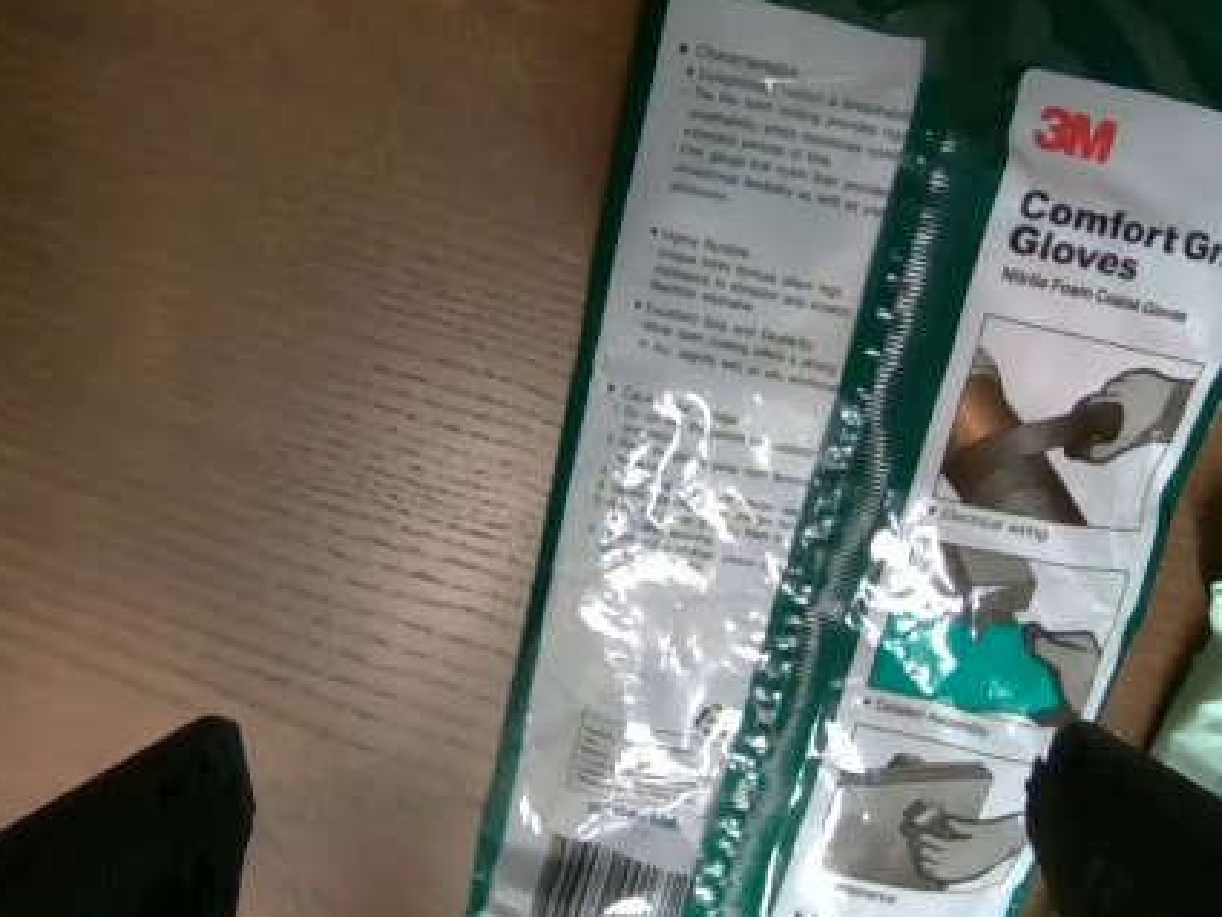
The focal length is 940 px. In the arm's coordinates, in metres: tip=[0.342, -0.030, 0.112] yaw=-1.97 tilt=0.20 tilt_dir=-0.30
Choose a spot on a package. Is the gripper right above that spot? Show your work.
Package: at (981, 125)
Going straight down, the gripper lands at: (639, 471)
Error right in the image ≈ 0.064 m
Error up in the image ≈ 0.072 m
Image right, in the arm's axes = (cos(yaw), sin(yaw)) = (cos(-1.97), sin(-1.97)) = (-0.389, -0.921)
Image up, in the arm's axes = (-sin(yaw), cos(yaw)) = (0.921, -0.389)
Move = error right · image right + error up · image up = 0.064 · (-0.389, -0.921) + 0.072 · (0.921, -0.389) = (0.041, -0.087) m
Goal = tip + move = (0.342, -0.030) + (0.041, -0.087) = (0.383, -0.117) m
Length of the move = √(0.041² + (-0.087)²) = 0.096 m
Lined up (within 0.02 m)? 0.096 ≥ 0.02, so no
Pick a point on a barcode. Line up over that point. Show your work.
Barcode: at (611, 901)
Going straight down, the gripper lands at: (639, 471)
Error right in the image ≈ -0.006 m
Error up in the image ≈ -0.110 m
Image right, in the arm's axes = (cos(yaw), sin(yaw)) = (cos(-1.97), sin(-1.97)) = (-0.389, -0.921)
Image up, in the arm's axes = (-sin(yaw), cos(yaw)) = (0.921, -0.389)
Move = error right · image right + error up · image up = -0.006 · (-0.389, -0.921) + (-0.110) · (0.921, -0.389) = (-0.099, 0.048) m
Goal = tip + move = (0.342, -0.030) + (-0.099, 0.048) = (0.243, 0.018) m
Length of the move = √((-0.099)² + 0.048²) = 0.110 m
Lined up before moving (within 0.02 m)? 0.110 ≥ 0.02, so no
